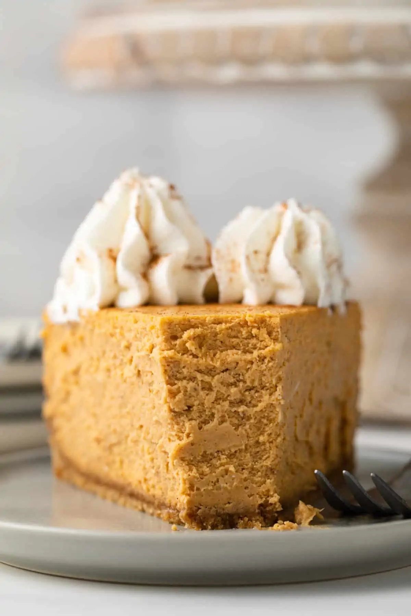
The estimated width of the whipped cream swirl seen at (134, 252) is 1.7 inches.
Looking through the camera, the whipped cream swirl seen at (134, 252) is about 14.1 inches away.
